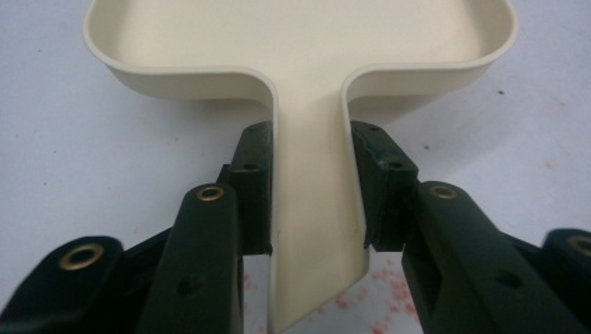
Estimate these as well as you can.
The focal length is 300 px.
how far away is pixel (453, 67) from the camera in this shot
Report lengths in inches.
4 in
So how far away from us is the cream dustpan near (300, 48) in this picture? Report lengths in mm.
134 mm
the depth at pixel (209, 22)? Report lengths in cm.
14 cm
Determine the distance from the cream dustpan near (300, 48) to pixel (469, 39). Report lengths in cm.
7 cm
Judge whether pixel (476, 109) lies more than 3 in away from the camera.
yes
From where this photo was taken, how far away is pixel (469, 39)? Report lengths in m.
0.13 m
